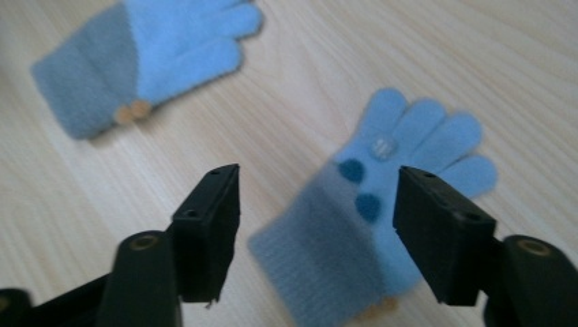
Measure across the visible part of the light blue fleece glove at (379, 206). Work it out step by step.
Real size: about 13.4 cm
Opposite edges: (290, 310), (460, 113)
Size in pixels = sqrt((460 - 290)^2 + (310 - 113)^2) = 260 px
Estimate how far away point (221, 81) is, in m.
0.174
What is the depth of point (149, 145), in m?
0.169
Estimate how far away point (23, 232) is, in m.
0.163
